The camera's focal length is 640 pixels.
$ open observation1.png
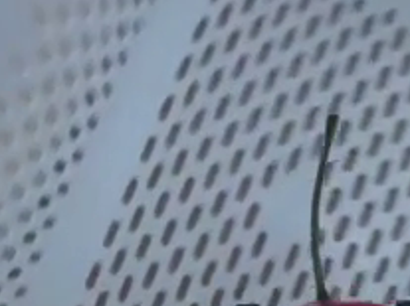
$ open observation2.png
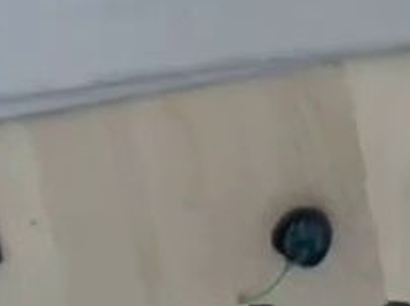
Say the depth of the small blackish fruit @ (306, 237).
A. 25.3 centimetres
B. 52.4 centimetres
A.
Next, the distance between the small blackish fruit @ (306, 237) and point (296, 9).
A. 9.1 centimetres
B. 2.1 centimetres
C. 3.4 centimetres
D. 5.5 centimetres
A.
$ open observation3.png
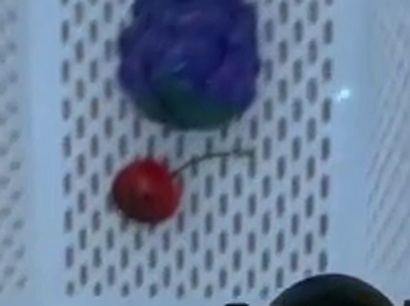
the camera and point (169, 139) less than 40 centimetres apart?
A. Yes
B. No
A.
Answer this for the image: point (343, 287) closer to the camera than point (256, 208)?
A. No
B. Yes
B.
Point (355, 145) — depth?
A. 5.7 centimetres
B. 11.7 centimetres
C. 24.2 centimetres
C.
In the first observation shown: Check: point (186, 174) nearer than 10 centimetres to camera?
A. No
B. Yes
A.
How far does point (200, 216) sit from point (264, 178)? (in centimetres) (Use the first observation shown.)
2.4 centimetres.
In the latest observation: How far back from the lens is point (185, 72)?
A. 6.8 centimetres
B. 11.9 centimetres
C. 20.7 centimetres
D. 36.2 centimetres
C.
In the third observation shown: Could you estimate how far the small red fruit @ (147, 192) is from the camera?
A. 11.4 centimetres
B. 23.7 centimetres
B.
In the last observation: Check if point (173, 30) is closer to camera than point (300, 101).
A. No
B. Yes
B.
